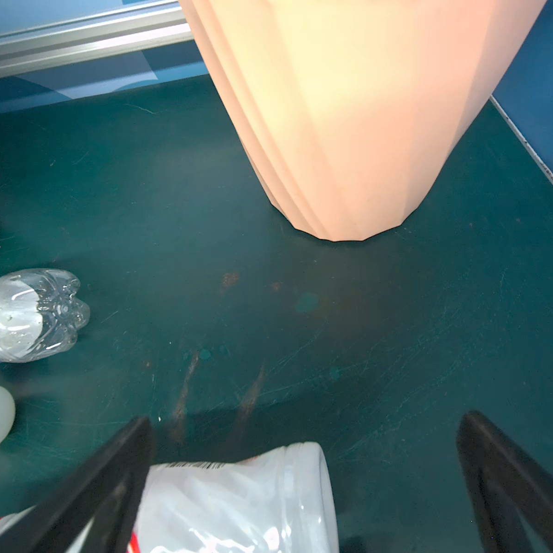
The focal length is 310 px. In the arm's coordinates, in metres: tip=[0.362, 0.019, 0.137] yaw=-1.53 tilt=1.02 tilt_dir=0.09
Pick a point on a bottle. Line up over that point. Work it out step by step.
Bottle: pixel (14, 319)
Spot straight below the gripper: (306, 441)
Offset right in the image: about -0.192 m
Offset up in the image: about 0.069 m
Image right, in the arm's axes = (cos(yaw), sin(yaw)) = (cos(-1.53), sin(-1.53)) = (0.041, -0.999)
Image up, in the arm's axes = (-sin(yaw), cos(yaw)) = (0.999, 0.041)
Move = offset right * image right + offset up * image up = -0.192 * (0.041, -0.999) + 0.069 * (0.999, 0.041) = (0.061, 0.195) m
Goal = tip + move = (0.362, 0.019) + (0.061, 0.195) = (0.423, 0.214) m
Distance to move = sqrt(0.061^2 + 0.195^2) = 0.204 m
Lined up to begin with (within 0.02 m)? 0.204 >= 0.02, so no
